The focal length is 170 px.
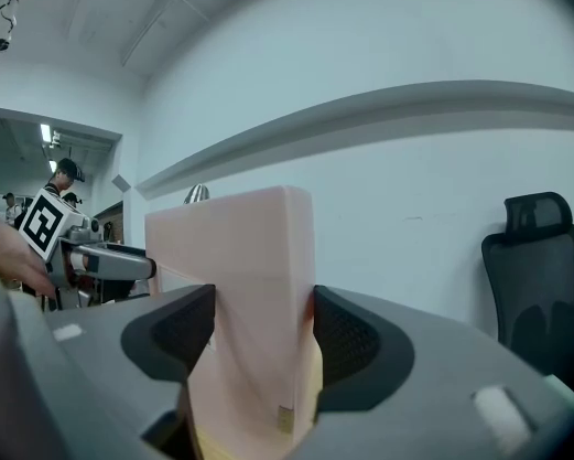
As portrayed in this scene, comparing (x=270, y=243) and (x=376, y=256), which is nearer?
(x=270, y=243)

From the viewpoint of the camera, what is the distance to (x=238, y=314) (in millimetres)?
93

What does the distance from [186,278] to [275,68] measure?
97.4cm

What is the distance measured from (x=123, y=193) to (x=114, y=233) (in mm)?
1765

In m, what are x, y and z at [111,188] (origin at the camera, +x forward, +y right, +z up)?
(1.986, -3.164, 0.666)

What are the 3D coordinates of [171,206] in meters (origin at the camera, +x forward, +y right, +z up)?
(1.242, -1.014, 0.184)

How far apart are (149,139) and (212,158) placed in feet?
3.112

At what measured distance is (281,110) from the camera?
0.625m

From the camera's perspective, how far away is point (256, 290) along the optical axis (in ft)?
0.286

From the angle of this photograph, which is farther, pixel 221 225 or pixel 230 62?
pixel 230 62

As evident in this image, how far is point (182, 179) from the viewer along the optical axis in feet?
3.781

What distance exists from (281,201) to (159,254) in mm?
127

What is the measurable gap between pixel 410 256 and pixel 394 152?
432 mm

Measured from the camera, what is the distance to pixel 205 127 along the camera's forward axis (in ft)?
2.683

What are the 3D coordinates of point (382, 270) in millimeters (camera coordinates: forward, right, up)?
(680, 411, -180)

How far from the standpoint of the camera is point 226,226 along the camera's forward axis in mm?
93

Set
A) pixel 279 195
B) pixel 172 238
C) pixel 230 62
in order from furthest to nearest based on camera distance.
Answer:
pixel 230 62 > pixel 172 238 > pixel 279 195

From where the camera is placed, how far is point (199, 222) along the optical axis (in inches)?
3.95

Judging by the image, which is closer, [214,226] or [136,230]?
[214,226]

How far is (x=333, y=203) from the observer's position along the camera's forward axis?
737mm

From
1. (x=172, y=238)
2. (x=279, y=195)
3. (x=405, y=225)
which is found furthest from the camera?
(x=405, y=225)

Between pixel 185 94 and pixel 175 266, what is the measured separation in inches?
59.14

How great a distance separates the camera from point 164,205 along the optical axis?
1294mm
